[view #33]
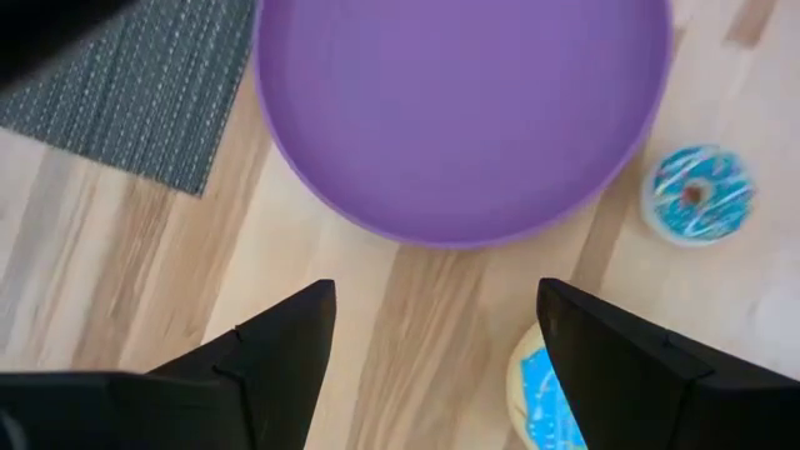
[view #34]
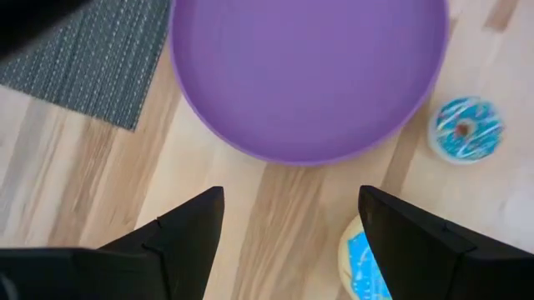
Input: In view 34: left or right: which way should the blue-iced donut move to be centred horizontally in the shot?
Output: left
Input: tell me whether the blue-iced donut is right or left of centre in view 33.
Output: right
